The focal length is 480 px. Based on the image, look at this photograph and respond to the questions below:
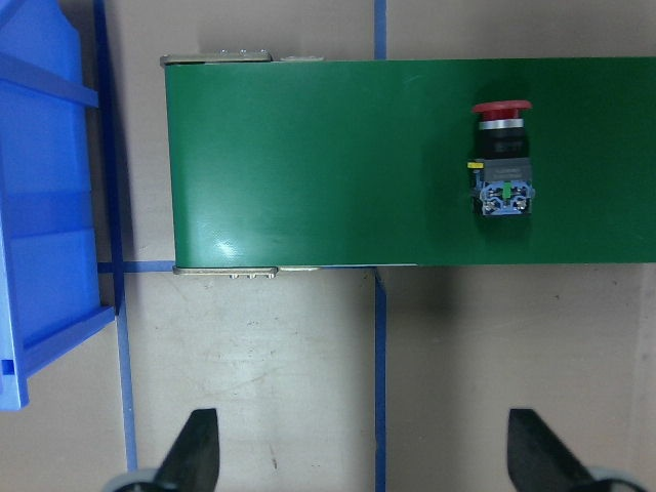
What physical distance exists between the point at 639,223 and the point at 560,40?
0.170 metres

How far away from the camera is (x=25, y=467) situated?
1.512 feet

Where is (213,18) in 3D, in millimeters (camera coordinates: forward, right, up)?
(405, -100, 195)

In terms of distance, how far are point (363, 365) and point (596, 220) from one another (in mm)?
230

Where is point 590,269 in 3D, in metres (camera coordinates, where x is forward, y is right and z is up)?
(0.430, 0.236, -0.019)

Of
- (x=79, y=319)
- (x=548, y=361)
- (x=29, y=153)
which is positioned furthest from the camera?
(x=548, y=361)

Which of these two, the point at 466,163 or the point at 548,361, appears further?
the point at 548,361

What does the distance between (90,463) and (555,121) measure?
51.1 centimetres

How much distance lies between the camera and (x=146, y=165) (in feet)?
1.383

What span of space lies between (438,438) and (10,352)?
0.360 meters

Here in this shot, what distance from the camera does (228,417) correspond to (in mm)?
452

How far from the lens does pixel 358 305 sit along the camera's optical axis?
0.437m

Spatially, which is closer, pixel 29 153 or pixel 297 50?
pixel 29 153

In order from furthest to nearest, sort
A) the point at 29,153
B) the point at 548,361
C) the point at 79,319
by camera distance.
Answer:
the point at 548,361
the point at 79,319
the point at 29,153

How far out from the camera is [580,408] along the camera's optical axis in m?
0.448

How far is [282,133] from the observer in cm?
35.0

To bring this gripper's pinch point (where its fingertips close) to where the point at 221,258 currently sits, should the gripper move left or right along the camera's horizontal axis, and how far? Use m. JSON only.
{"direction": "left", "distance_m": 0.095}

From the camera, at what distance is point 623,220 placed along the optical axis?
35.6cm

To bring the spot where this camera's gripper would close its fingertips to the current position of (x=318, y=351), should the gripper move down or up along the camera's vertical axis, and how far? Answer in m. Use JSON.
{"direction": "down", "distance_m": 0.039}

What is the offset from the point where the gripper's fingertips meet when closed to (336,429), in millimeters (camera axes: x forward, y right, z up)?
(292, -7, -116)

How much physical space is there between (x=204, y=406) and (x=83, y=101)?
0.288 meters

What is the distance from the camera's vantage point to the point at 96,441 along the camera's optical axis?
456 mm

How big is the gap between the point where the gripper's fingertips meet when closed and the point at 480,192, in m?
0.219

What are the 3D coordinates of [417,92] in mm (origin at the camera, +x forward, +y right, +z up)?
(345, 63, 113)

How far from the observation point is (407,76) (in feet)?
1.125

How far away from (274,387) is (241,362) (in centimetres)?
3.9
